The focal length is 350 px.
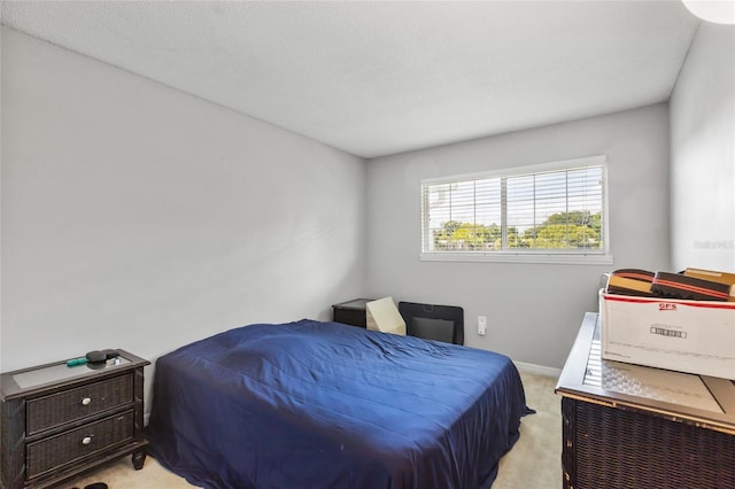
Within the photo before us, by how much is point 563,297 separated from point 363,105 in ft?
8.18

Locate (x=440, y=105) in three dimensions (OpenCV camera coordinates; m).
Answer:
(0.59, -1.12, 2.78)

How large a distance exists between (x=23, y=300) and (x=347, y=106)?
2.41m

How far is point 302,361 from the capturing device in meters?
2.25

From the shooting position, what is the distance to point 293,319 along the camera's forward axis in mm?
3449

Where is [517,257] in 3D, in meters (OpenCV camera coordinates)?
(1.49, 0.13, 3.44)

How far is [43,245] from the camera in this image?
192 cm

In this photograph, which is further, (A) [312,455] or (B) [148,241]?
(B) [148,241]

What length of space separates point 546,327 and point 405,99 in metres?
2.46

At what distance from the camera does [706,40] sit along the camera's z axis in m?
1.67

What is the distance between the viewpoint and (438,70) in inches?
88.1

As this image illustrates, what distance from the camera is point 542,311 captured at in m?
3.31

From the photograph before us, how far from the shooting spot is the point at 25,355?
6.12 ft

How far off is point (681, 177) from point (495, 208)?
152 centimetres

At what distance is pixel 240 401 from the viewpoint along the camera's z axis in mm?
1853

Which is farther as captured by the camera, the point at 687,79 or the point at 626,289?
the point at 687,79

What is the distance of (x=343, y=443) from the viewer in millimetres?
1424

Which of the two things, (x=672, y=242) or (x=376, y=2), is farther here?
(x=672, y=242)

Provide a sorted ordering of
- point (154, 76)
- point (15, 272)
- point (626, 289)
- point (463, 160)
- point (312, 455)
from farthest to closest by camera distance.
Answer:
point (463, 160)
point (154, 76)
point (15, 272)
point (312, 455)
point (626, 289)

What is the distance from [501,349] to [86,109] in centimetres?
387

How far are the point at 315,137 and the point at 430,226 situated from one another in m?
1.65

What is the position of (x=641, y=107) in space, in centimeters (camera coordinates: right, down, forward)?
(227, -114, 287)

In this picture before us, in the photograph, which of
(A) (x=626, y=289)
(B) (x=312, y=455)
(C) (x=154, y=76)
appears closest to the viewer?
(A) (x=626, y=289)
